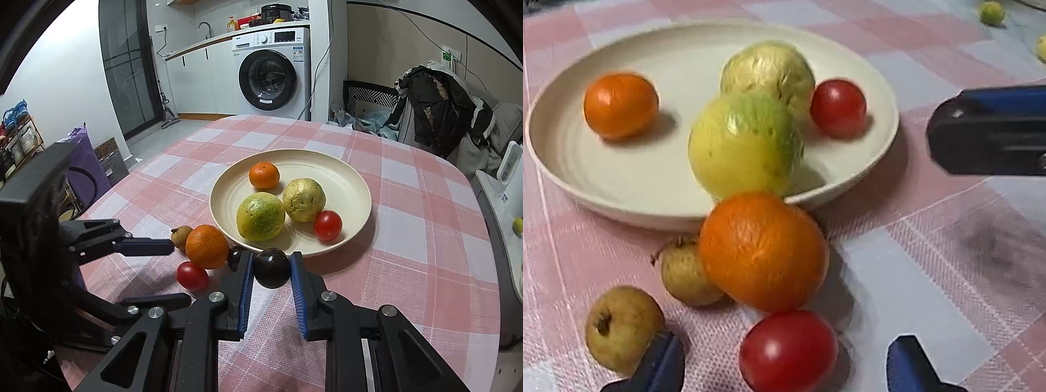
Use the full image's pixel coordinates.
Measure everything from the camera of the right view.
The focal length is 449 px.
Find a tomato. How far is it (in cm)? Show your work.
Position in the image: (787, 354)
Endpoints: (739, 367), (841, 348)
Size in pixels = √((841 − 739)² + (367 − 348)²) = 104 px
True size ≈ 4.0 cm
Depth = focal length × true size / size in pixels = 449 × 4.0 / 104 = 17.3 cm
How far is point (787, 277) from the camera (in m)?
0.17
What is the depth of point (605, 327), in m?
0.16
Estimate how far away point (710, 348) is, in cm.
19.5
